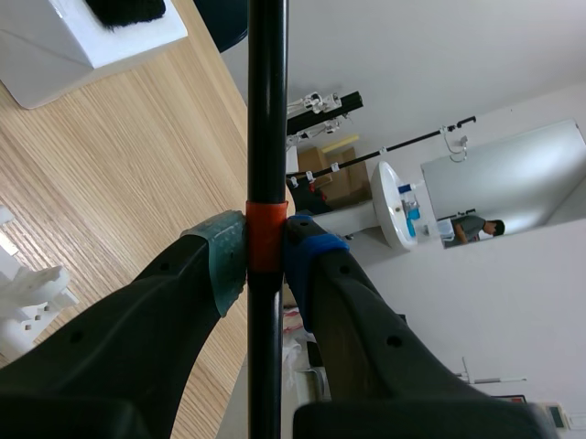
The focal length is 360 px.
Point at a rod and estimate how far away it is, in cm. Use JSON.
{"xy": [267, 14], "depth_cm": 10.2}
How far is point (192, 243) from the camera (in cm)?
9.4
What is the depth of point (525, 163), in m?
2.207
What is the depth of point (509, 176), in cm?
223.0
